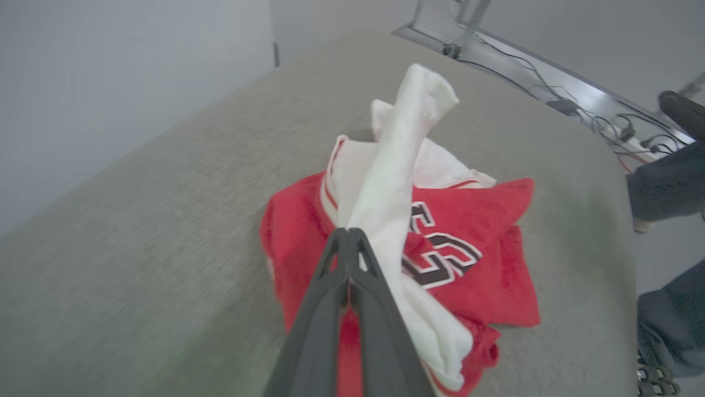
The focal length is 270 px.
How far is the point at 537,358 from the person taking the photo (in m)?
0.194

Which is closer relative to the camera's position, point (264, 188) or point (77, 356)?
point (77, 356)

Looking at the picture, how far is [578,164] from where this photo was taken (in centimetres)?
34.7

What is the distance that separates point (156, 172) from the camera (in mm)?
242

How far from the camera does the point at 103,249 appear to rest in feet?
0.633

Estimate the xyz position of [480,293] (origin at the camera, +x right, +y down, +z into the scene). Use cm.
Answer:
(9.2, 7.4, 19.1)

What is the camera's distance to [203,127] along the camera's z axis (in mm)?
285

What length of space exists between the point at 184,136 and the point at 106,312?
0.562 feet

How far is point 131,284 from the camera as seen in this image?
7.10 inches

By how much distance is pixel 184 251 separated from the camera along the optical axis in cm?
19.9

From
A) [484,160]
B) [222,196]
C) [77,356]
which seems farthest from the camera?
[484,160]

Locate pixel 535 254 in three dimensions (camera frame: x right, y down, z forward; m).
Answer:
(0.172, 0.060, 0.248)

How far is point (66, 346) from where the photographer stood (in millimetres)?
153

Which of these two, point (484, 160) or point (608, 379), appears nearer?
point (608, 379)

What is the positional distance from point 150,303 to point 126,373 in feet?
0.131

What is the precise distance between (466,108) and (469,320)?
0.287 meters

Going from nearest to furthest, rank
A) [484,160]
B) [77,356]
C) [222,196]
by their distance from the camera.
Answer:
[77,356] < [222,196] < [484,160]

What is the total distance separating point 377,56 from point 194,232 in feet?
1.225

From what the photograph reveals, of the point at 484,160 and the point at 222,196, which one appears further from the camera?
the point at 484,160

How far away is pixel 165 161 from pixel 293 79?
0.632 ft

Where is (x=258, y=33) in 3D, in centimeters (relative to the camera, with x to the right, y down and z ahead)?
(-14.0, -23.9, 40.9)

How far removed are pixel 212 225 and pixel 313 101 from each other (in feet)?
0.634

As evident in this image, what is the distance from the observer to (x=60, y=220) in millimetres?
205
